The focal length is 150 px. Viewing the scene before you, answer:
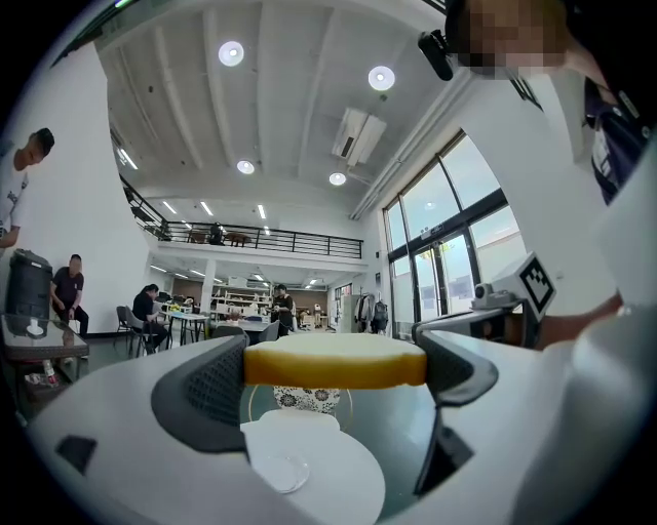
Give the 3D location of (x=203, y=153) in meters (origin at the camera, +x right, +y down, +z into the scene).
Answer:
(-4.490, -3.853, 3.863)

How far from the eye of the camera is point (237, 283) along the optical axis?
419.7 centimetres

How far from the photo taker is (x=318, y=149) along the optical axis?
4.295m

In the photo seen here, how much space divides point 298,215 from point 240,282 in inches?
117.79

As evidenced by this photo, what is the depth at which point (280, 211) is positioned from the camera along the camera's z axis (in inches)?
208.11

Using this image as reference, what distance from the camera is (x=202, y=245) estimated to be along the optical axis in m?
4.064

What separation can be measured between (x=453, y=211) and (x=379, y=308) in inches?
110.92

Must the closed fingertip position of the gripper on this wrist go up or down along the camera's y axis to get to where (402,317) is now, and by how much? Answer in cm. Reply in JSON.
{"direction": "down", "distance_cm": 144.8}

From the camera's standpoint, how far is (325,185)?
5.635 metres

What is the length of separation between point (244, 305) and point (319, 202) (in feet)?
14.374

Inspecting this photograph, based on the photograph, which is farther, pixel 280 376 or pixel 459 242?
pixel 459 242

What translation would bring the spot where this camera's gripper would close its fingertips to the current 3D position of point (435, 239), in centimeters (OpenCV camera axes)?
(228.5, -54.5, 288.1)

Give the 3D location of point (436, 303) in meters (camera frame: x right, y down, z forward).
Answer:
(2.250, 0.878, 2.859)

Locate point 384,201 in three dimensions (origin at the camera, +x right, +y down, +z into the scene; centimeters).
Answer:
(176.0, -198.8, 474.1)

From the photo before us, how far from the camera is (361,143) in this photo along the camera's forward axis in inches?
134.38

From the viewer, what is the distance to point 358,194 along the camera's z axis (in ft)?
19.506

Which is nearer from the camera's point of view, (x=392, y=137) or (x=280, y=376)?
(x=280, y=376)

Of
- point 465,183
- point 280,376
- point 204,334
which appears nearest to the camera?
point 280,376

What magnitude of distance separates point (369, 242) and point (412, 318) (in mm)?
2905

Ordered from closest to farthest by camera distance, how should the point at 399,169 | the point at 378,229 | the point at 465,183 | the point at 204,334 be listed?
the point at 465,183, the point at 204,334, the point at 399,169, the point at 378,229

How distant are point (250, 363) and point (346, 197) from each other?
6366 mm

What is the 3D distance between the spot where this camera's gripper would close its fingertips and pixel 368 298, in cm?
435.9

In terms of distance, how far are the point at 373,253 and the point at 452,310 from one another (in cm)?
299.7

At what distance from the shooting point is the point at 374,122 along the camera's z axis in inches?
112.02

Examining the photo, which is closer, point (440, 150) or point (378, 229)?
point (440, 150)

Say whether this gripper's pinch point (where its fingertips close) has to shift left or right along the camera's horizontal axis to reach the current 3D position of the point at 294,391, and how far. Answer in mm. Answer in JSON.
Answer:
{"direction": "left", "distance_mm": 222}

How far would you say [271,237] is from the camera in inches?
198.38
